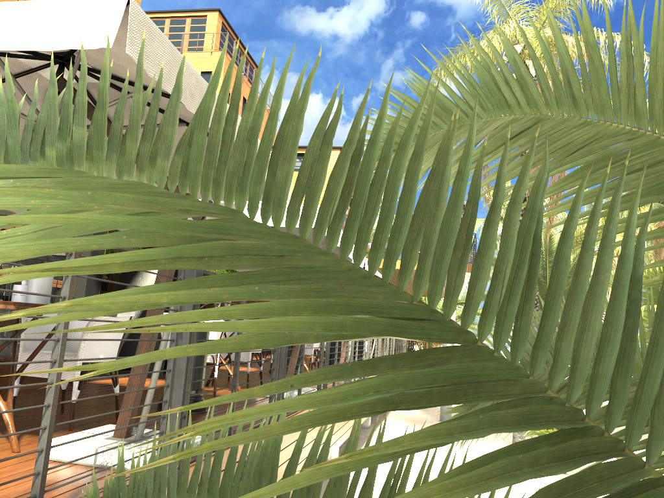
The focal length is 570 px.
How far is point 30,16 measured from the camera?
2.16 metres

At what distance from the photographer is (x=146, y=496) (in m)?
1.38

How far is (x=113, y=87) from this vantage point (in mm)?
3693

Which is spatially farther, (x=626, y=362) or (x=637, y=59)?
(x=637, y=59)

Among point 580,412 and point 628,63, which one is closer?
point 580,412

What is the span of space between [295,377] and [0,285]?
3470 millimetres

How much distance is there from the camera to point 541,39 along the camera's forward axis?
1.43 metres

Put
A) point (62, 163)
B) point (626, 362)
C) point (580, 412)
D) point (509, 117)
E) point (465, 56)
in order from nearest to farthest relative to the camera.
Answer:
point (580, 412)
point (626, 362)
point (62, 163)
point (509, 117)
point (465, 56)

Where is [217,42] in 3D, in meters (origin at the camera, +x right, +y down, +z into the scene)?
(-6.52, -11.13, 32.74)

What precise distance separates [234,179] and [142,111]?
28 cm

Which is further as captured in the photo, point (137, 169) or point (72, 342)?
point (72, 342)

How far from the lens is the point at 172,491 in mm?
1306

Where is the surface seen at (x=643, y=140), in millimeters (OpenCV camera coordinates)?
(630, -197, 1163)

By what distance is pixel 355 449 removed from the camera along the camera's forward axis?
1144 millimetres

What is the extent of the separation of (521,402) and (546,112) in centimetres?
115

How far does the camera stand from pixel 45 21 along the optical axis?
2.14m

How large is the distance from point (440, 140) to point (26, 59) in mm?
2977

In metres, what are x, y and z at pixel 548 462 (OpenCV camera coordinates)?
(0.13, 0.14, 0.35)

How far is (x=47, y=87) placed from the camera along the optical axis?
380 centimetres

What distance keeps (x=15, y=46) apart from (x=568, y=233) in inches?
87.3

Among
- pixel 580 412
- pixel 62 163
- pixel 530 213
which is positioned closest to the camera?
pixel 580 412

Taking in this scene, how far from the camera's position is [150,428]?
12.6 feet

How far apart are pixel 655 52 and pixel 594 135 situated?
20cm
